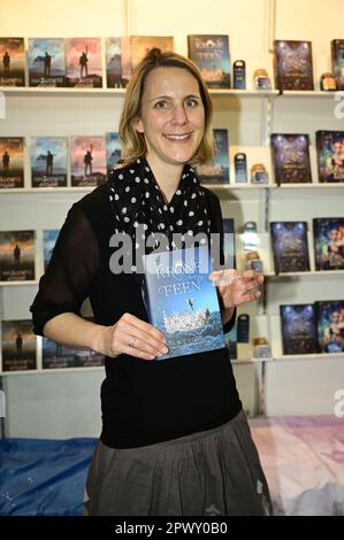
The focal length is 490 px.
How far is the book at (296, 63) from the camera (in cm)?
267.2
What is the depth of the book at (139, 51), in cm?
256.1
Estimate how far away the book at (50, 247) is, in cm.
268.8
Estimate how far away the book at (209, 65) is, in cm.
262.1
